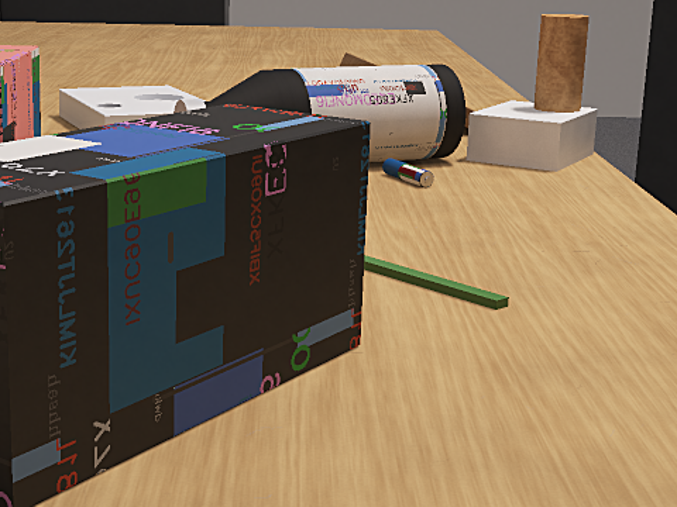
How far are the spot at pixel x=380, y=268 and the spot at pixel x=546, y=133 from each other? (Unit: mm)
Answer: about 292 mm
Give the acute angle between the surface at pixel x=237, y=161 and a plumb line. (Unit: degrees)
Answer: about 1 degree
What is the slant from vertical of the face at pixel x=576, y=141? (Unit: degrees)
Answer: about 0 degrees
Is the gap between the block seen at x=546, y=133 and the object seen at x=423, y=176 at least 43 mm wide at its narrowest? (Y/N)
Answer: Y
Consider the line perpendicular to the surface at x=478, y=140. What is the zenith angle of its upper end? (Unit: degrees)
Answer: about 90 degrees
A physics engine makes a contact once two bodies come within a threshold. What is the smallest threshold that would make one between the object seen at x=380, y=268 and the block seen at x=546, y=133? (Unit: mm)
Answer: about 267 mm
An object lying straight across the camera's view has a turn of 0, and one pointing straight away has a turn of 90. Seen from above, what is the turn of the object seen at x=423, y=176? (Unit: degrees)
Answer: about 61 degrees
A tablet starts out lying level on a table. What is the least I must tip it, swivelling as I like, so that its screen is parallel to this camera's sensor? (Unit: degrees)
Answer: about 75 degrees
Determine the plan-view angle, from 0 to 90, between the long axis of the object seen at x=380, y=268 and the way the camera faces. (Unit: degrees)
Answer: about 45 degrees
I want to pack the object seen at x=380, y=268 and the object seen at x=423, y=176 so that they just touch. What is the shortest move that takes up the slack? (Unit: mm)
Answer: about 165 mm
